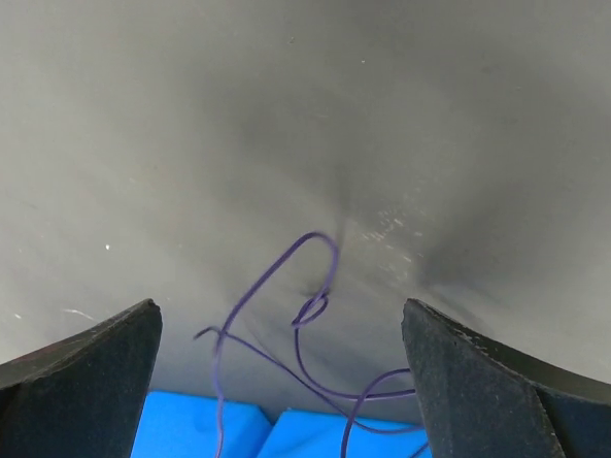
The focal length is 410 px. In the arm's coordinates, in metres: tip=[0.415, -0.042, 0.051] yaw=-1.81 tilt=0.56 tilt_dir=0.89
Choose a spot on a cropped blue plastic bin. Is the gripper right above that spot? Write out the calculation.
Cropped blue plastic bin: at (173, 451)
Where the gripper would land: (319, 259)
Error right in the image ≈ -0.079 m
Error up in the image ≈ -0.169 m
Image right, in the arm's axes = (cos(yaw), sin(yaw)) = (cos(-1.81), sin(-1.81)) = (-0.237, -0.972)
Image up, in the arm's axes = (-sin(yaw), cos(yaw)) = (0.972, -0.237)
Move = error right · image right + error up · image up = -0.079 · (-0.237, -0.972) + (-0.169) · (0.972, -0.237) = (-0.146, 0.117) m
Target = tip + move = (0.415, -0.042) + (-0.146, 0.117) = (0.269, 0.075) m
Length of the move = √((-0.146)² + 0.117²) = 0.187 m
Lined up (within 0.02 m)? 0.187 ≥ 0.02, so no
